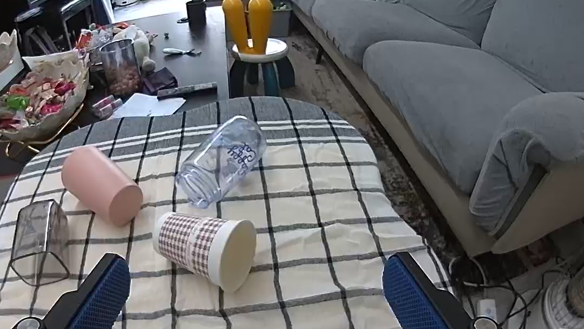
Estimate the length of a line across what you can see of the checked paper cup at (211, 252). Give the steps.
Actual size ≈ 10.3 cm
Edge pixels: (154, 247), (252, 257)
Apparent size = sqrt((252 - 154)^2 + (257 - 247)^2) = 99 px
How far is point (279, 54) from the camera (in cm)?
144.2
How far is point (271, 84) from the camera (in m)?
1.529
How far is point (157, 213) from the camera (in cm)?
41.1
